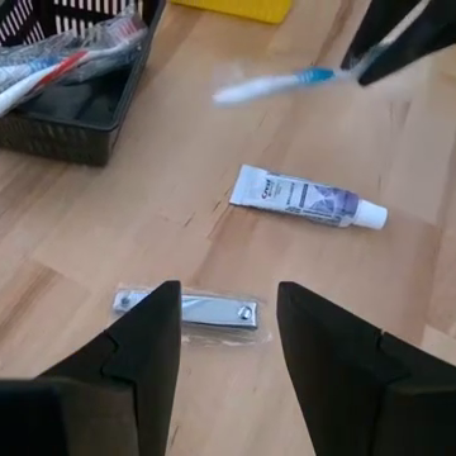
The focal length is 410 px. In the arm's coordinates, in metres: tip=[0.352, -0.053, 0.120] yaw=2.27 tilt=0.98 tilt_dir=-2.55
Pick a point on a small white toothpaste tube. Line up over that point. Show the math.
Small white toothpaste tube: pixel (269, 190)
Spot straight below the gripper: (180, 408)
Gap right in the image ≈ 0.055 m
Gap up in the image ≈ 0.135 m
Image right, in the arm's axes = (cos(yaw), sin(yaw)) = (cos(2.27), sin(2.27)) = (-0.644, 0.765)
Image up, in the arm's axes = (-sin(yaw), cos(yaw)) = (-0.765, -0.644)
Move = gap right × image right + gap up × image up = 0.055 × (-0.644, 0.765) + 0.135 × (-0.765, -0.644) = (-0.139, -0.045) m
New position = tip + move = (0.352, -0.053) + (-0.139, -0.045) = (0.213, -0.098) m
Distance to move = √((-0.139)² + (-0.045)²) = 0.146 m
Lined up before moving (within 0.02 m)? 0.146 ≥ 0.02, so no
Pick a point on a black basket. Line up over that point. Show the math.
Black basket: pixel (74, 138)
Spot straight below the gripper: (180, 408)
Gap right in the image ≈ -0.073 m
Gap up in the image ≈ 0.143 m
Image right, in the arm's axes = (cos(yaw), sin(yaw)) = (cos(2.27), sin(2.27)) = (-0.644, 0.765)
Image up, in the arm's axes = (-sin(yaw), cos(yaw)) = (-0.765, -0.644)
Move = gap right × image right + gap up × image up = -0.073 × (-0.644, 0.765) + 0.143 × (-0.765, -0.644) = (-0.062, -0.148) m
New position = tip + move = (0.352, -0.053) + (-0.062, -0.148) = (0.290, -0.201) m
Distance to move = √((-0.062)² + (-0.148)²) = 0.160 m
Lined up before moving (within 0.02 m)? 0.160 ≥ 0.02, so no
